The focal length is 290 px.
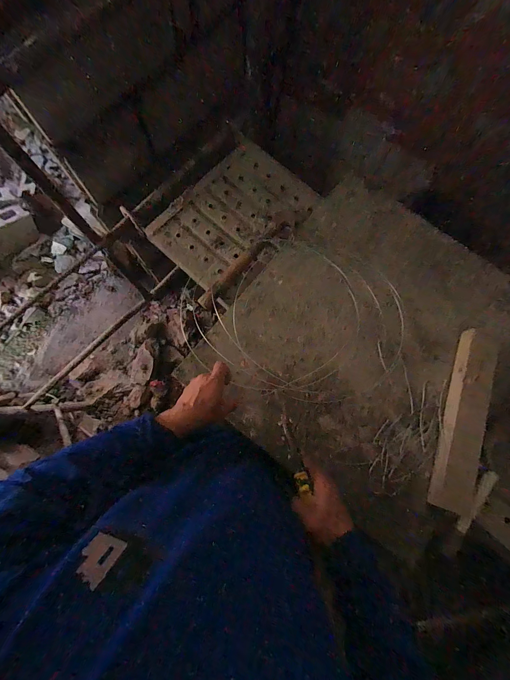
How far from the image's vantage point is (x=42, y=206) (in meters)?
1.55

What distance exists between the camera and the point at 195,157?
2.658 ft

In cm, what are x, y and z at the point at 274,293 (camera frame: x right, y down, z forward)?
(4.6, -11.1, 69.3)

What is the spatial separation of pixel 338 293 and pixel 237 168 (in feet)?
1.50

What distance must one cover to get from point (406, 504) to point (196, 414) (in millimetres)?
466

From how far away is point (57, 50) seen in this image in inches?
22.50

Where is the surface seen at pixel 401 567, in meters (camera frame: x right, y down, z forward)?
(0.227, 0.352, 0.452)

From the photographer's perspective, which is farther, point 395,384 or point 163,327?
point 163,327

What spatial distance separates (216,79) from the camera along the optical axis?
0.74 meters

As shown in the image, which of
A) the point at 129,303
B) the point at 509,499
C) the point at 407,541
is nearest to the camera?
the point at 407,541

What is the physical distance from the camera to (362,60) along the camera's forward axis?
2.247 feet

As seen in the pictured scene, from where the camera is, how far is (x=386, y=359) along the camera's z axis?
66.2 centimetres

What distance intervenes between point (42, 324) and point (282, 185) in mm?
1468

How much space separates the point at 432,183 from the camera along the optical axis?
0.76m

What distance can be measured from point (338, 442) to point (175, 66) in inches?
37.58

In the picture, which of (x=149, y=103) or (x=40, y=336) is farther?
(x=40, y=336)

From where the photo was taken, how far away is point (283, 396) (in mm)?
636

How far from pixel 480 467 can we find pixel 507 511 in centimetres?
15.7

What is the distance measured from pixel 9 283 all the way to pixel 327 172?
165.7 cm

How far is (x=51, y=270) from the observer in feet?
5.28

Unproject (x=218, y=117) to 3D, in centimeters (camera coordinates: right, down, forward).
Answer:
(-9.9, -60.3, 79.2)

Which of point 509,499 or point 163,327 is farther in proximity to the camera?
point 163,327

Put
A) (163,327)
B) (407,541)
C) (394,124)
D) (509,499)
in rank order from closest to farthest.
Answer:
(407,541) → (509,499) → (394,124) → (163,327)
